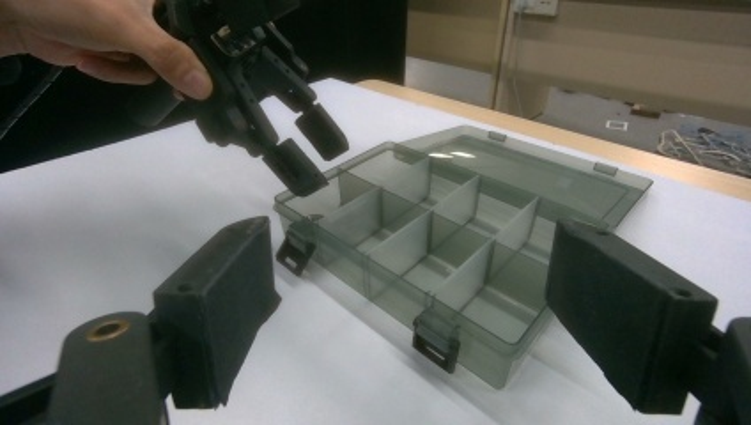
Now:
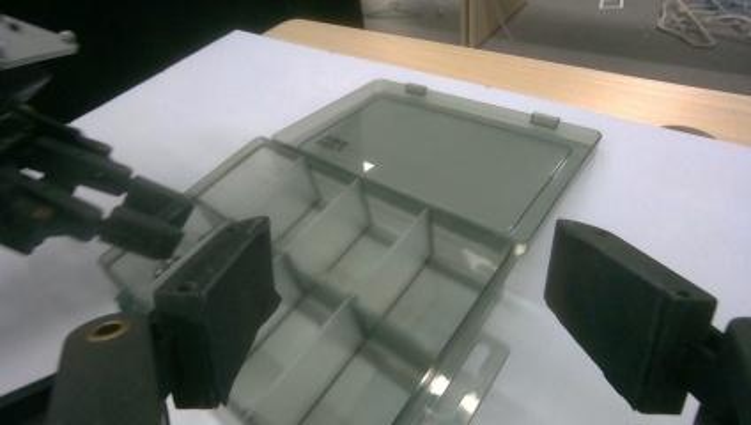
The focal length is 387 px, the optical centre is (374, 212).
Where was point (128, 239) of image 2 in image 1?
[304, 186]
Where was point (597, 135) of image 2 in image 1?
[649, 183]
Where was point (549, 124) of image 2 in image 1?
[609, 171]
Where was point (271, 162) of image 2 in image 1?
[393, 162]
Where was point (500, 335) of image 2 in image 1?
hidden
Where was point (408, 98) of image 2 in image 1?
[488, 141]
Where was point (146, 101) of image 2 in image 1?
hidden
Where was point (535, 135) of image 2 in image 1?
[597, 178]
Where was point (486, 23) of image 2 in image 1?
hidden
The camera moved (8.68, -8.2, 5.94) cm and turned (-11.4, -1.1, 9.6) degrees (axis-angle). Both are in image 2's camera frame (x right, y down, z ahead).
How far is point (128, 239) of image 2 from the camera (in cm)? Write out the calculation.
Same point in image 1: (304, 186)
Lens distortion: small
Corrected for the turn = (304, 186) rotated by (11.4, 1.1, -9.6) degrees = (300, 119)
Disparity in x = 300 - 128 = 172 px
Pixels from centre = 300 - 374 = -74 px
Depth = (focal length × move right - pixels from centre × move ahead) / disparity = (387 × 8.68 - (-74) × 5.94) / 172 = (3359.16 - (-439.56)) / 172 = 3798.72 / 172 = 22.1 cm
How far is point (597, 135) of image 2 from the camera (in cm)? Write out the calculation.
Same point in image 1: (649, 183)
Lens distortion: small
Corrected for the turn = (649, 183) rotated by (11.4, 1.1, -9.6) degrees = (658, 53)
Disparity in y = 53 - 135 = -82 px
Pixels from centre = 53 - 212 = -159 px
Depth = (focal length × move down - pixels from centre × move ahead) / disparity = (387 × (-8.2) - (-159) × 5.94) / (-82) = (-3173.4 - (-944.46)) / (-82) = -2228.94 / (-82) = 27.2 cm
